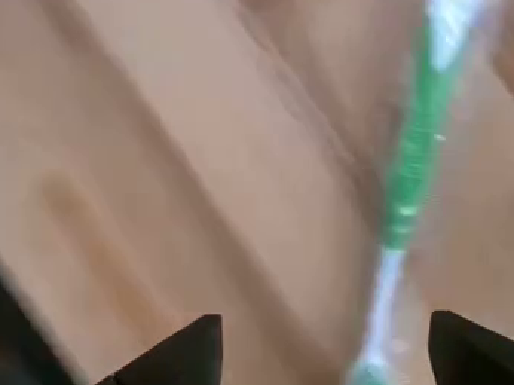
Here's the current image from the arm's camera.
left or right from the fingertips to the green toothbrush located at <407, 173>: right
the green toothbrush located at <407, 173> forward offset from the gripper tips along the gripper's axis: 4.0 centimeters
